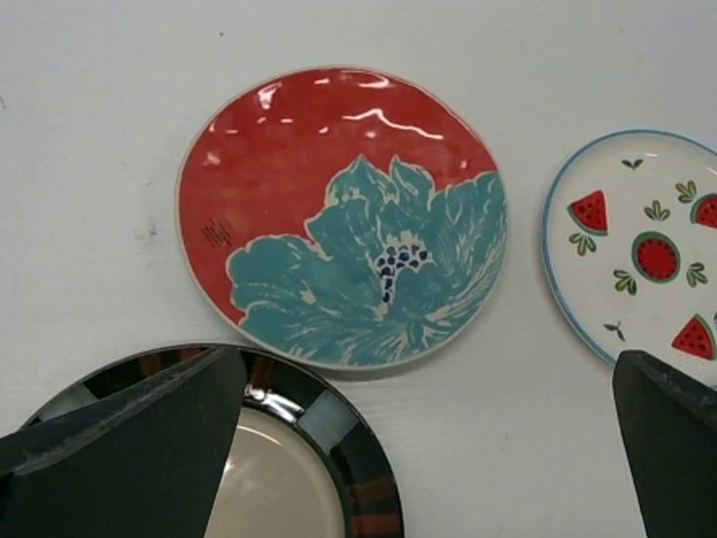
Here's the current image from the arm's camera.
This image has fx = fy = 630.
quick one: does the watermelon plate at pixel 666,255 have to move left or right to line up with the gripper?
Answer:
left
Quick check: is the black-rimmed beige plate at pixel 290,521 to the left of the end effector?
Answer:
yes
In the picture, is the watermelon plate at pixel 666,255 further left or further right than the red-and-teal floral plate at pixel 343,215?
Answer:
right
